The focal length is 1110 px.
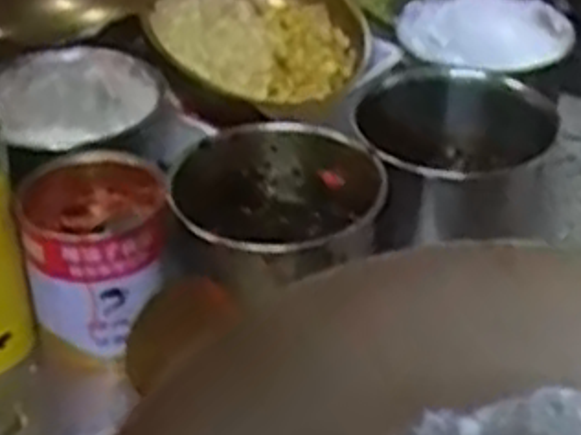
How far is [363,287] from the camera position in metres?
0.609

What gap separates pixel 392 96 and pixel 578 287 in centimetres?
25.7

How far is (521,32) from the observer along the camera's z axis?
0.939 metres

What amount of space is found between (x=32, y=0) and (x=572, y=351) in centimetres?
57.3

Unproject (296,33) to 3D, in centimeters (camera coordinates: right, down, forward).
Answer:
(0.6, -16.0, 95.7)

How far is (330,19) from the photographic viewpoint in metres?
0.990

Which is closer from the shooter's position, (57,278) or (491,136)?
(57,278)

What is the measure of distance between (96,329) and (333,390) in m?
0.210

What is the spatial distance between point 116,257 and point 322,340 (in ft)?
0.564

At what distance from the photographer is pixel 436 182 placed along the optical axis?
0.797 meters

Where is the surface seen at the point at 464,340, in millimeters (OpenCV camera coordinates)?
(100, 71, 640)

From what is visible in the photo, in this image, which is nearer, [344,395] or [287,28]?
[344,395]

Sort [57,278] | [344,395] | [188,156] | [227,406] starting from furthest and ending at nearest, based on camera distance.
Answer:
1. [188,156]
2. [57,278]
3. [344,395]
4. [227,406]

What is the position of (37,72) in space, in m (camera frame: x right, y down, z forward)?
(-0.198, -0.114, 0.865)

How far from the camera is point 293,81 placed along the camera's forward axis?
0.938 metres

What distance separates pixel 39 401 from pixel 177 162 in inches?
7.74

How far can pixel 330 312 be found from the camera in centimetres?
60.1

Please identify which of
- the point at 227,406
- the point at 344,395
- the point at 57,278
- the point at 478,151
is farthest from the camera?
the point at 478,151

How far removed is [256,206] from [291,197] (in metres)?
0.056

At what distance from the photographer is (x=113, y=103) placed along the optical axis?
36.02 inches

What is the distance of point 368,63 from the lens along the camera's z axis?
933 mm

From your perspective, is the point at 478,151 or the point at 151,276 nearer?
the point at 151,276

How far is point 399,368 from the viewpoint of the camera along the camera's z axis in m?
0.629
